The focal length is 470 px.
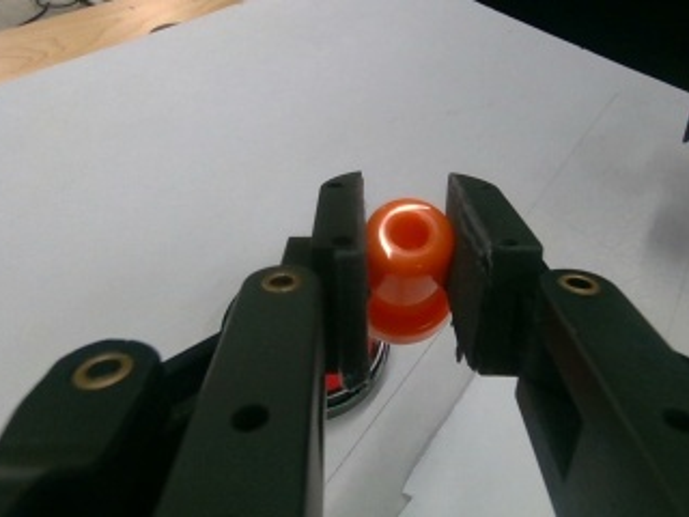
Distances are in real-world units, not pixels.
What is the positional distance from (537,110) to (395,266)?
0.305m

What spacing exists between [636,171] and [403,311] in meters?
0.290

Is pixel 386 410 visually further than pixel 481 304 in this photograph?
Yes

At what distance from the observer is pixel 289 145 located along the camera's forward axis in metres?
0.285

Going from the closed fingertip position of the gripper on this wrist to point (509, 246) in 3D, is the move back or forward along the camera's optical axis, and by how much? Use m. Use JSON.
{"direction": "back", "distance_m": 0.030}

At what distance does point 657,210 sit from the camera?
287 millimetres

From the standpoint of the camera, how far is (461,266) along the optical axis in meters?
0.092

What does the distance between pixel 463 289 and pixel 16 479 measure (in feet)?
0.238

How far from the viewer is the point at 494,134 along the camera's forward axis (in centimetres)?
31.9

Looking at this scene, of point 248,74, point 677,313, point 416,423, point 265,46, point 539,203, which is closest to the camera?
point 416,423

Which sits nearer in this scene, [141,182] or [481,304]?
[481,304]

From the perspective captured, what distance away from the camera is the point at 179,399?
0.069 metres

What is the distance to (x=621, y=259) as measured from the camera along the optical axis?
255mm

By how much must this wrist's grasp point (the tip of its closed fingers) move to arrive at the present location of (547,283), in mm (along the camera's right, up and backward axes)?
(21, -8, 35)

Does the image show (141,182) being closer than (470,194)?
No

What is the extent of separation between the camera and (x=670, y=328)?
229 millimetres

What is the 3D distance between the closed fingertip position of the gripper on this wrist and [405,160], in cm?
19.3

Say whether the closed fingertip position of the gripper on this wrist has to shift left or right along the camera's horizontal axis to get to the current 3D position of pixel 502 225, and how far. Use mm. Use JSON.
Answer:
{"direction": "right", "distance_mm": 18}

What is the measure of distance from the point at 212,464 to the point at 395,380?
15.8 cm

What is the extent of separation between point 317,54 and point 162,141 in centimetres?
14.5

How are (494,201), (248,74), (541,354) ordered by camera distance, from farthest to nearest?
1. (248,74)
2. (494,201)
3. (541,354)

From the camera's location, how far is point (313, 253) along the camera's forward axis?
79 millimetres

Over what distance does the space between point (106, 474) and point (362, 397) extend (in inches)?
5.74

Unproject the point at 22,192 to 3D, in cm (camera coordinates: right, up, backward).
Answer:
(-15.8, 3.2, -23.9)

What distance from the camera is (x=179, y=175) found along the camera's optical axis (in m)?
0.259

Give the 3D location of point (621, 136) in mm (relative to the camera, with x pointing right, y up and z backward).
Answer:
(208, 91, -336)

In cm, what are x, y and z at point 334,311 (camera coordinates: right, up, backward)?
(-0.1, -0.9, -8.0)
